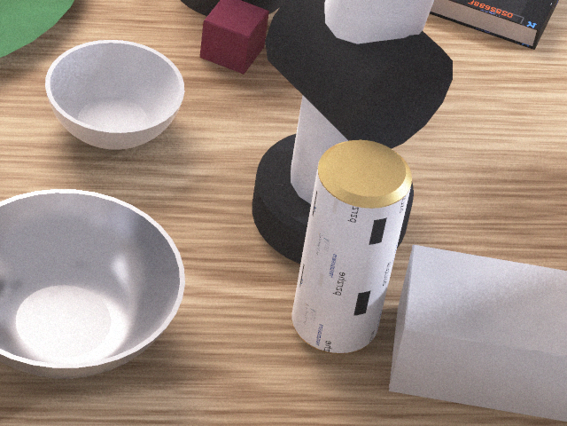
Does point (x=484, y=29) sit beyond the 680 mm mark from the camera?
Yes.
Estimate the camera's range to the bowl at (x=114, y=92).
About 1180 mm.
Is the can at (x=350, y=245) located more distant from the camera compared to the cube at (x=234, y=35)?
No.
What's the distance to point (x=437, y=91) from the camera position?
About 1028 mm.
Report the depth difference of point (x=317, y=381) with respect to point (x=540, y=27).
About -230 mm.
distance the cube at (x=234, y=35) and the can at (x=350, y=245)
About 270 mm.
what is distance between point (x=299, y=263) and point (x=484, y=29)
About 286 mm.
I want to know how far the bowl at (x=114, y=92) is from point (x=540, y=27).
About 316 mm.
